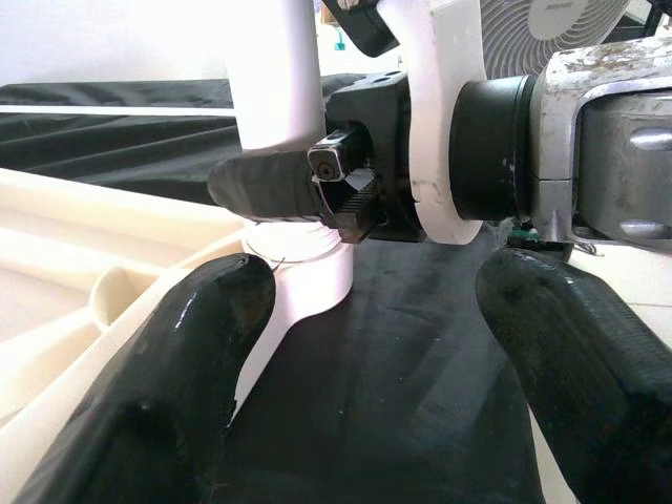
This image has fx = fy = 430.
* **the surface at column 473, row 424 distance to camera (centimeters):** 19
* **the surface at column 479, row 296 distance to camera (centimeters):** 10
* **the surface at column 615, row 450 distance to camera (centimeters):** 6
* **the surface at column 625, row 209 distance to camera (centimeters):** 10
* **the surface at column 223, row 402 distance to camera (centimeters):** 7
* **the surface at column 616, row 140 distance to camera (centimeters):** 9
